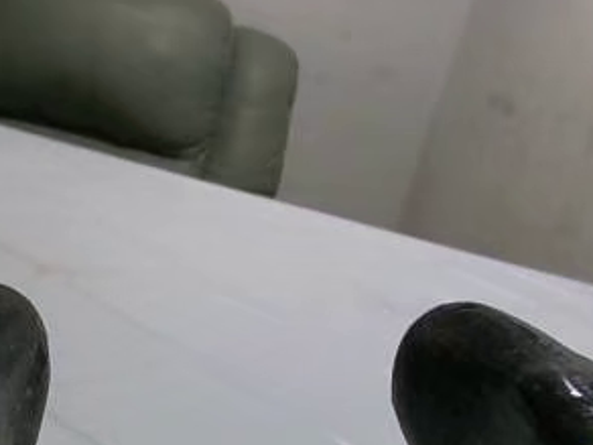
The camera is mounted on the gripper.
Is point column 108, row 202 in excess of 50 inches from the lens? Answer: No
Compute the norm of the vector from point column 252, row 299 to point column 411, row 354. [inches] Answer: Approx. 17.9 inches
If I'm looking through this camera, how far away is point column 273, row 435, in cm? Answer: Approx. 38.1 centimetres
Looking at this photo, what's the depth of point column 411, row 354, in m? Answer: Approx. 0.104 metres
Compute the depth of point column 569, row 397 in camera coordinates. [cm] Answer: Approx. 7.8 centimetres
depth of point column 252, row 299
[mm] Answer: Approx. 556 millimetres
